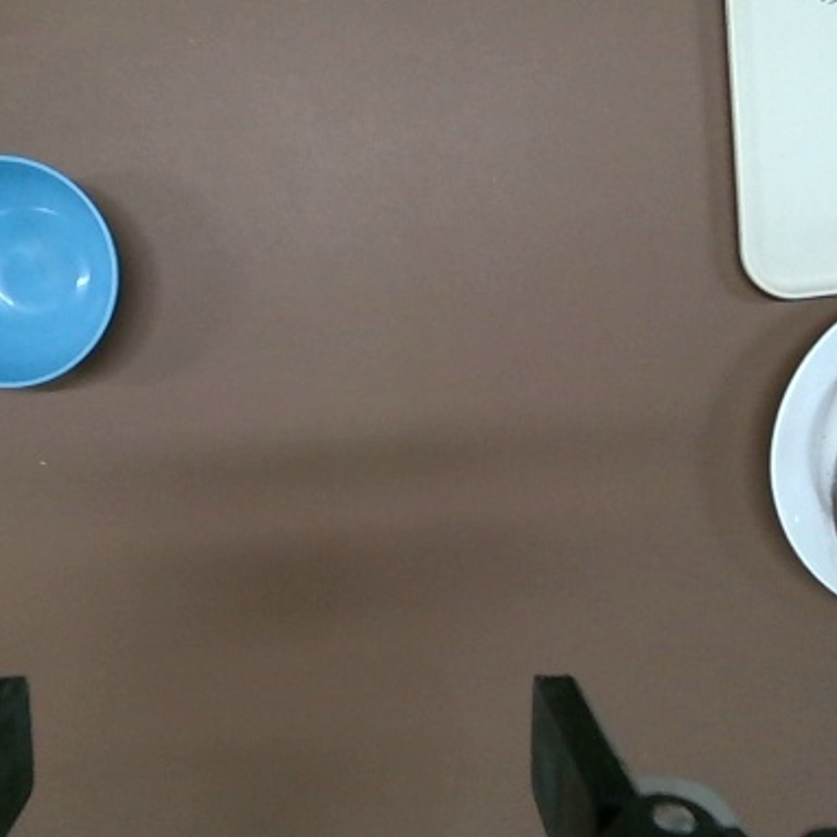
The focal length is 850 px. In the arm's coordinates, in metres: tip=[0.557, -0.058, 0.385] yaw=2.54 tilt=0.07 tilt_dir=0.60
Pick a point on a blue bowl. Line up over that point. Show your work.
Blue bowl: pixel (3, 255)
Where the gripper would land: (336, 380)
Gap right in the image ≈ -0.205 m
Gap up in the image ≈ 0.085 m
Image right, in the arm's axes = (cos(yaw), sin(yaw)) = (cos(2.54), sin(2.54)) = (-0.824, 0.566)
Image up, in the arm's axes = (-sin(yaw), cos(yaw)) = (-0.566, -0.824)
Move = gap right × image right + gap up × image up = -0.205 × (-0.824, 0.566) + 0.085 × (-0.566, -0.824) = (0.121, -0.186) m
New position = tip + move = (0.557, -0.058) + (0.121, -0.186) = (0.678, -0.244) m
Length of the move = √(0.121² + (-0.186)²) = 0.222 m
Lined up to begin with (within 0.02 m)? 0.222 ≥ 0.02, so no
